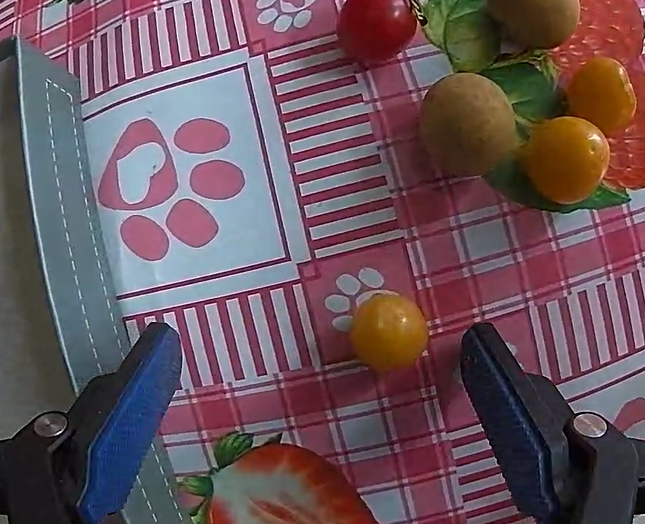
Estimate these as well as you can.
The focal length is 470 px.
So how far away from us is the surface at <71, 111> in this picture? 13.1 cm.
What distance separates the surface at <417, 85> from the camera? 12.9 cm.
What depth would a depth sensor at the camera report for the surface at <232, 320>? 13.3 cm.
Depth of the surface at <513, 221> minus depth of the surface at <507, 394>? 3.6 cm.
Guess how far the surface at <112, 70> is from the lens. 13.9 cm.
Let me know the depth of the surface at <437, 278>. 12.7 cm.
